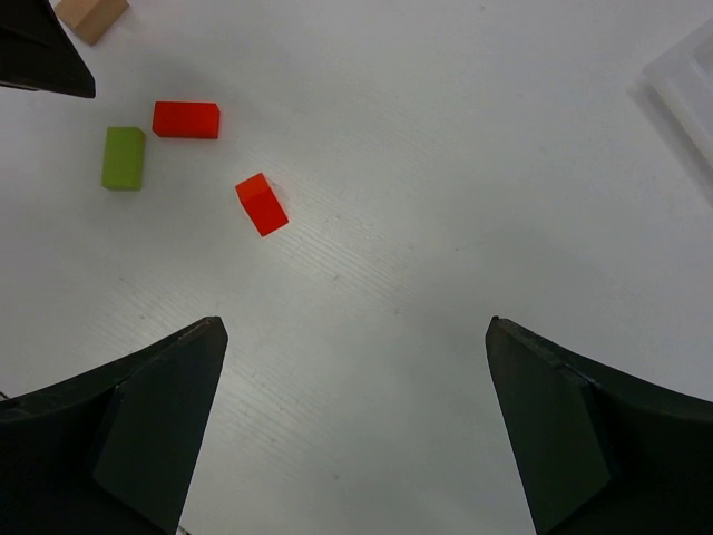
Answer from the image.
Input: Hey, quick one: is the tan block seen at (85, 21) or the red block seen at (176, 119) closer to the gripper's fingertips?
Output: The red block.
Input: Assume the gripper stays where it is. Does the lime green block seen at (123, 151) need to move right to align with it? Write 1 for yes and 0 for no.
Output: 1
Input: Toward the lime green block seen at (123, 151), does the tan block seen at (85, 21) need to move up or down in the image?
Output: Down.
